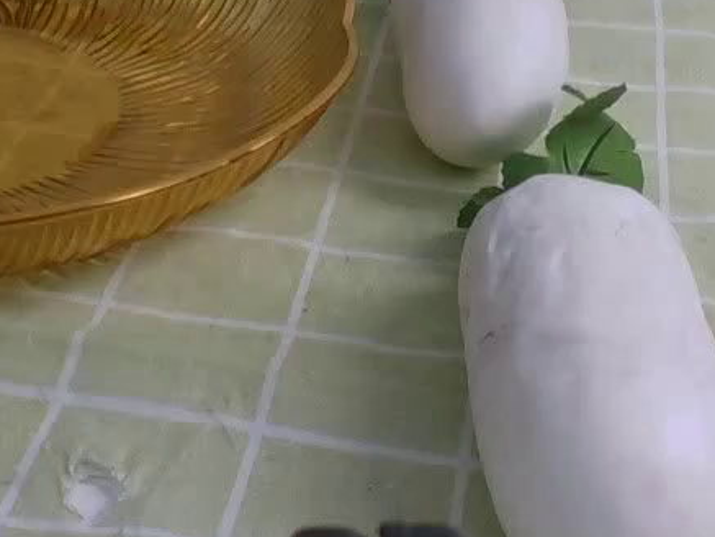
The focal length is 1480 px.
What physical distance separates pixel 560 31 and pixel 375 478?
0.569 ft

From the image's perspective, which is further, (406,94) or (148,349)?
(406,94)

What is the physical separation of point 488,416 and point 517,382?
0.012 meters

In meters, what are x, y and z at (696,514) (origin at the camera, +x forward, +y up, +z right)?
(0.290, -0.048, 0.066)

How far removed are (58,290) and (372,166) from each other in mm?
113

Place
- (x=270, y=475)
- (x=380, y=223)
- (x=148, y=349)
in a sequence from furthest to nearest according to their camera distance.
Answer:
(x=380, y=223) → (x=148, y=349) → (x=270, y=475)

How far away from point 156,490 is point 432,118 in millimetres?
160

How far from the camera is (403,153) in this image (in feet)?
1.528

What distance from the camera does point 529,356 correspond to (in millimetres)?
310

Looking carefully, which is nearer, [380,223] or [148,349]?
[148,349]

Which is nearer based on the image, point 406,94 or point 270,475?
point 270,475

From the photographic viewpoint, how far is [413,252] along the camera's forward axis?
16.55 inches

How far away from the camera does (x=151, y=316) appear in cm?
38.6

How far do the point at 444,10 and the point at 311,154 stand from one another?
0.060 metres

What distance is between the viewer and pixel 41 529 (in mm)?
322

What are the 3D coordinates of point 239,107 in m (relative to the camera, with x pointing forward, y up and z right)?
(0.463, 0.051, -0.037)

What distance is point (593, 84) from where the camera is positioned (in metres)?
0.514

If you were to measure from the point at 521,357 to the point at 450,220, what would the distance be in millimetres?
128

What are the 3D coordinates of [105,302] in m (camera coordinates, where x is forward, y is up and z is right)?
(0.389, -0.009, -0.066)

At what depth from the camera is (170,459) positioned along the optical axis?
0.343 metres

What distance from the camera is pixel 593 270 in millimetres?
326

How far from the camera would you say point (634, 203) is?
35.4 centimetres

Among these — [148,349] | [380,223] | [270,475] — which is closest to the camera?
[270,475]
